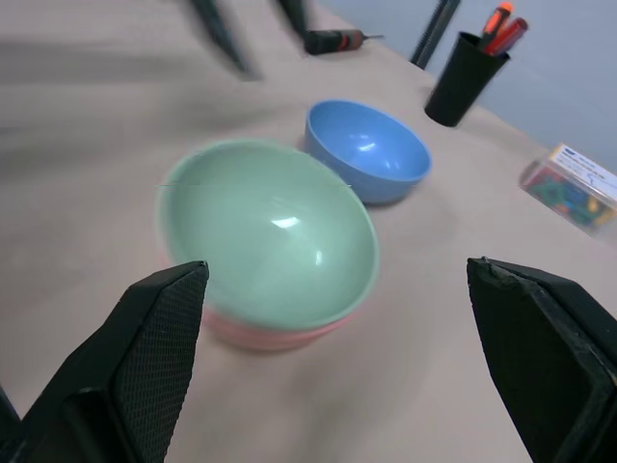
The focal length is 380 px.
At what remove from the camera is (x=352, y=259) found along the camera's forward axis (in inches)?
10.18

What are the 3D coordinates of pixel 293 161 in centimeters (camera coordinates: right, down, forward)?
(-0.7, -5.1, 27.5)

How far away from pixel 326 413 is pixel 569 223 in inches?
18.27

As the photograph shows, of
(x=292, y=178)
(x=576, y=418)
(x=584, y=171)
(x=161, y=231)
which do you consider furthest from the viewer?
(x=584, y=171)

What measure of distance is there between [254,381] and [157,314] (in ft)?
0.560

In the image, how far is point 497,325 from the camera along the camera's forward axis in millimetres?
83

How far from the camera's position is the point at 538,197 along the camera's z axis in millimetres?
521

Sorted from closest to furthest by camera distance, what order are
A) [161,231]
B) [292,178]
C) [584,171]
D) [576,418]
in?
[576,418] < [161,231] < [292,178] < [584,171]

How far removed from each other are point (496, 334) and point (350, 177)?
0.255 metres

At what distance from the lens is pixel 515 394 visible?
7.6cm

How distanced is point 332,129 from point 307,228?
0.526 feet

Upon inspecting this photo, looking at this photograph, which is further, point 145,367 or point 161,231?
point 161,231

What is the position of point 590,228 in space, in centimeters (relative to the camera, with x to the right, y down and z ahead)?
(38.3, -0.5, 50.2)

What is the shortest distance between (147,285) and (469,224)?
40.5cm

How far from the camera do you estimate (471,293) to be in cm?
9.8

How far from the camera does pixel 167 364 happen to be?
74 mm

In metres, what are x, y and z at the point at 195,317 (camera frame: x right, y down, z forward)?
(-0.027, 0.021, 0.094)

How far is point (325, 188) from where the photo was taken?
11.00 inches

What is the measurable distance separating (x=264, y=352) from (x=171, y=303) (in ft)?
0.560

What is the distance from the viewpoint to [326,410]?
227 mm

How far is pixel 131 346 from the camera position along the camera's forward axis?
6.2 centimetres

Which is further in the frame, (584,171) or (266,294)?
(584,171)

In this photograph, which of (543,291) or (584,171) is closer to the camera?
(543,291)
